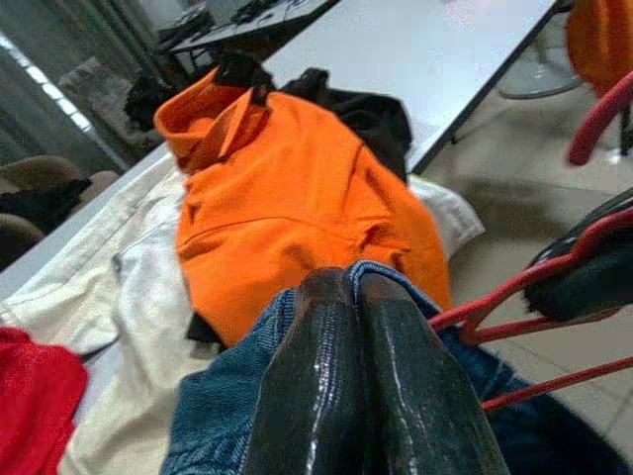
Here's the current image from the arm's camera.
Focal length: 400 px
Query: Estimate the camera's range to the point at (8, 349).
1) 1539 millimeters 2) 834 millimeters 3) 452 millimeters 4) 2840 millimeters
Result: 3
Query: Depth estimate for the point at (84, 461), please.
1) 219 millimeters 2) 322 millimeters
Result: 2
Query: how far away is the point at (144, 399) from the camera in this shot
1) 324 millimeters 2) 515 millimeters
Result: 1
